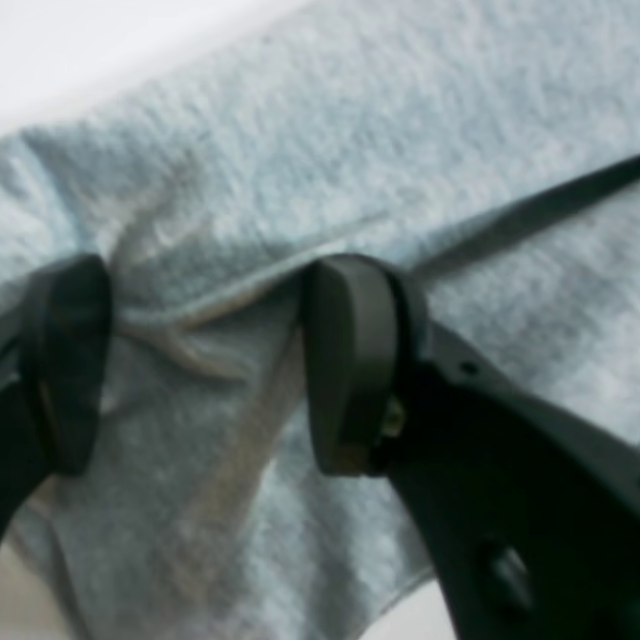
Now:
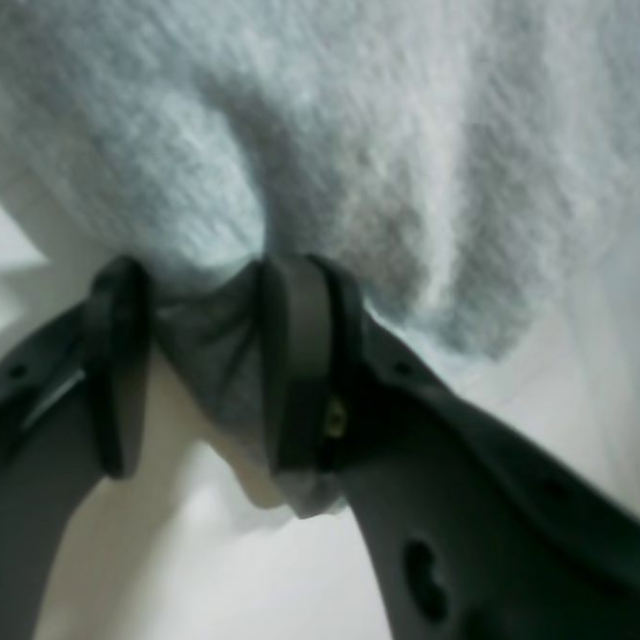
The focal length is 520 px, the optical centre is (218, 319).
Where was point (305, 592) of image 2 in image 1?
out of view
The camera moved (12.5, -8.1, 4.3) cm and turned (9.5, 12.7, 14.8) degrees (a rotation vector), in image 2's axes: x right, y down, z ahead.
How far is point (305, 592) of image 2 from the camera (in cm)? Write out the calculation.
Same point in image 1: out of view, so can't triangulate
Depth ≈ 13.2 cm
